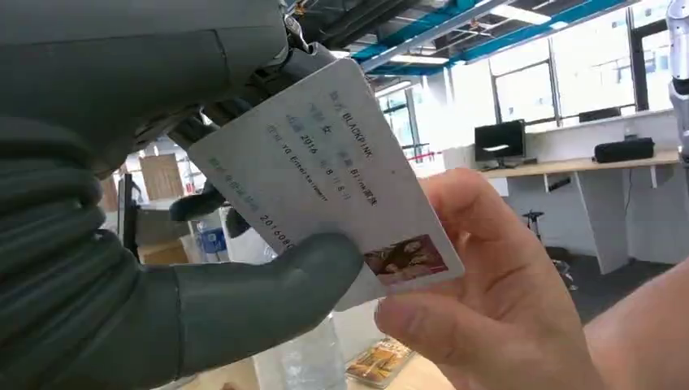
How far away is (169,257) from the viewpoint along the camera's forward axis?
3.284 feet

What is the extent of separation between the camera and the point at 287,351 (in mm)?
373
